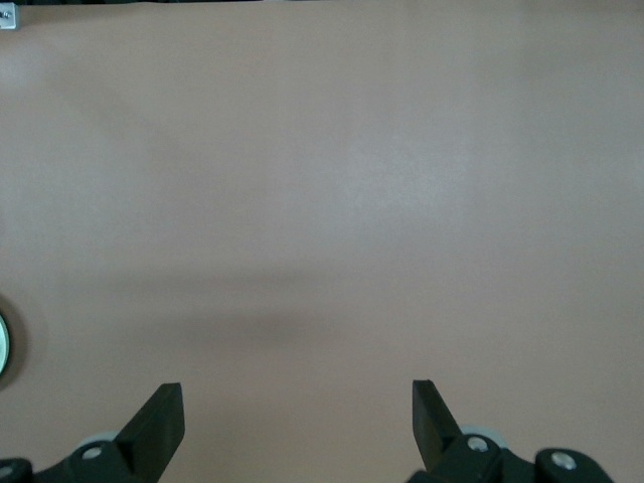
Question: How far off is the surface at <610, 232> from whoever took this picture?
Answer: 63.8 cm

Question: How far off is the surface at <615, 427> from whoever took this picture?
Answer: 66.4 cm

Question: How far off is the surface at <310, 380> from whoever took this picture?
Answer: 67.0 cm

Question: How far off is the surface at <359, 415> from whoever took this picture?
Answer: 67.3 cm

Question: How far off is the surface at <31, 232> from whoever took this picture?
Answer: 65.4 cm

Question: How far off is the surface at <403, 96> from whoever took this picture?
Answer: 62.8 cm

